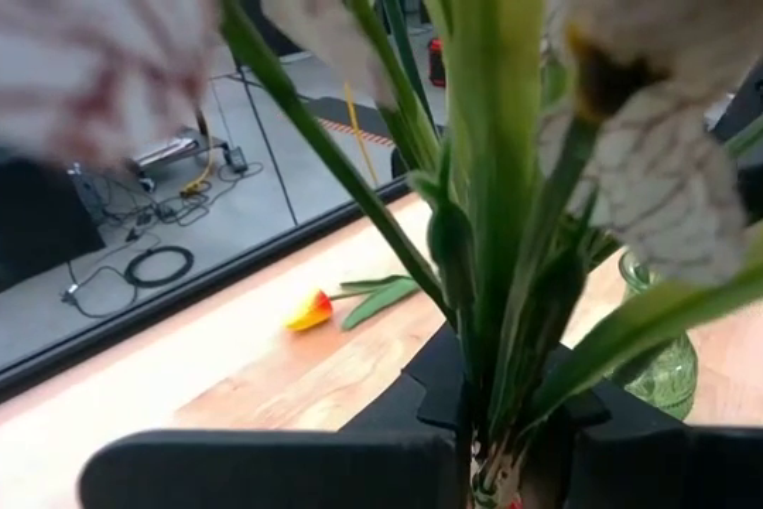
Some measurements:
### The leaf @ (399,289): left or right of the hand? Answer in a sentence.
The leaf @ (399,289) is positioned to the gripper's left.

### How far forward must the end effector still travel before its fingertips draw even with the green vase @ (666,372)? A rough figure will do. Answer in a sentence.
The axial distance from the jaws to the green vase @ (666,372) is 5 inches.

### In the end effector frame, what up/down move lines me up with the green vase @ (666,372)? A rough figure will do. Answer in a sentence.
On the wrist cam picture, the green vase @ (666,372) is away from where the fingers aim, vertically, by 4 inches down.

### Determine if the end effector, advanced 8 inches along its pointing direction, would still be short of the leaf @ (399,289). True or false?
true

